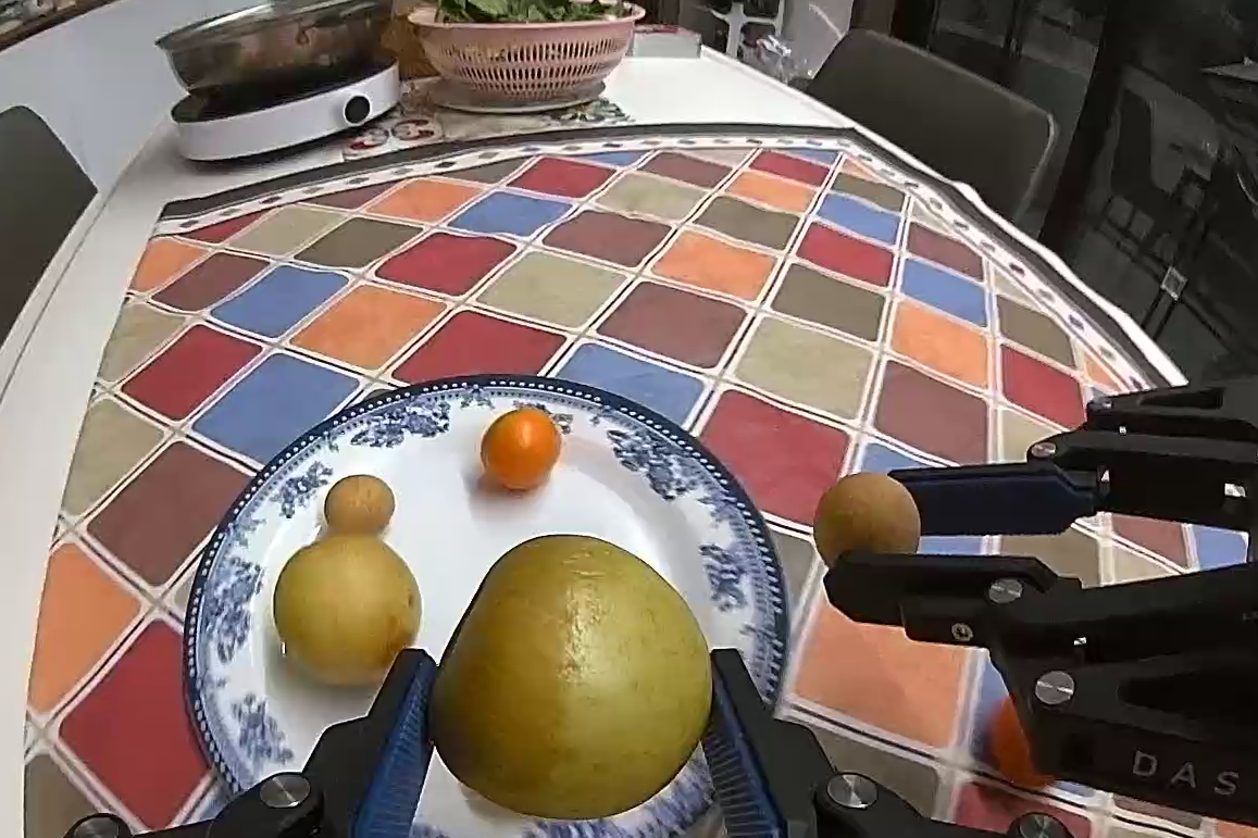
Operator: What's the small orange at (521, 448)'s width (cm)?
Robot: 3.1 centimetres
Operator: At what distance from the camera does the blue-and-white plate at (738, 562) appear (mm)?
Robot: 237 millimetres
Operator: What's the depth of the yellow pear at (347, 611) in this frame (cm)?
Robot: 18.8 centimetres
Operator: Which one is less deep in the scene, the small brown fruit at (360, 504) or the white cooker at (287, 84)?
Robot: the small brown fruit
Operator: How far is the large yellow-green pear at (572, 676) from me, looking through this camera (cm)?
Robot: 8.6 centimetres
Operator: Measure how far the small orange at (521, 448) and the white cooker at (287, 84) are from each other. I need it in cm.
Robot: 51.0 centimetres
